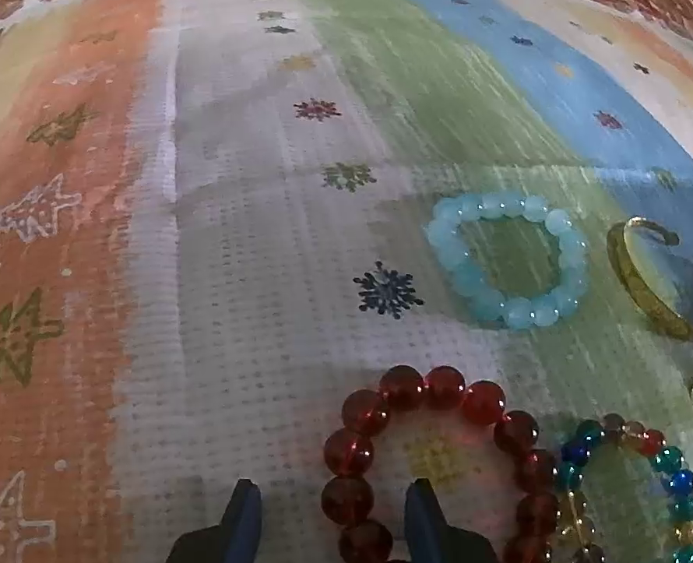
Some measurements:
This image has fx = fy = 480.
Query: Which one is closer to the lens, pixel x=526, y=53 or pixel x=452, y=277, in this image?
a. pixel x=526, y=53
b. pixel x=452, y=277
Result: b
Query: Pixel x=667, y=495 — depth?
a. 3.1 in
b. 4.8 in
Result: b
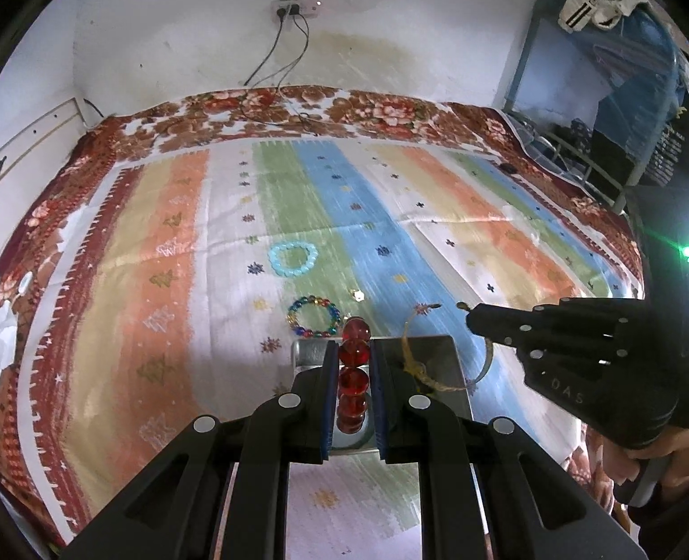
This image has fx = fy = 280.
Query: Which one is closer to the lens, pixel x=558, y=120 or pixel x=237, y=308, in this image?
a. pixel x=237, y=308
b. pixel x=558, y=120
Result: a
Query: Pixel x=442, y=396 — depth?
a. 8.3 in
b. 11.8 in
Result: a
